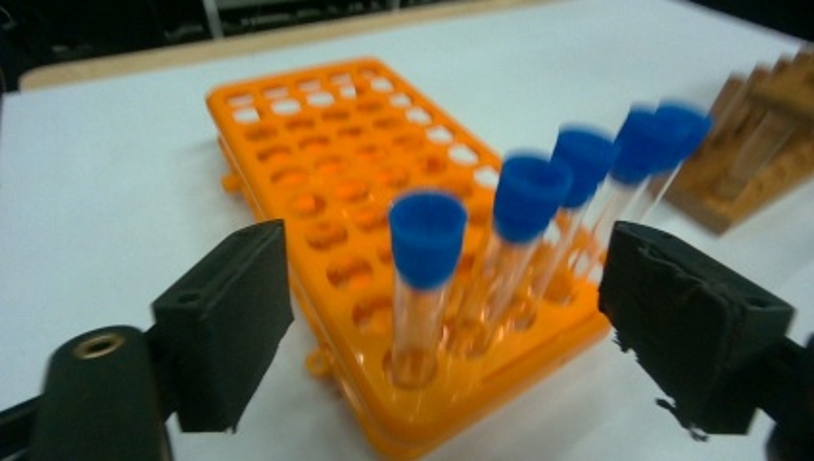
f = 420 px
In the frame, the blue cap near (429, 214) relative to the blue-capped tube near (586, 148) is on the left.
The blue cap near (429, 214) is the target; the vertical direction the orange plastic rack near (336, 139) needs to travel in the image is down.
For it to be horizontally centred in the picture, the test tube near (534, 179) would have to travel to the left.
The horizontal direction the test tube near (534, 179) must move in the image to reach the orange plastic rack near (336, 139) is left.
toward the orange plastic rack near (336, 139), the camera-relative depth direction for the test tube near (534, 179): farther
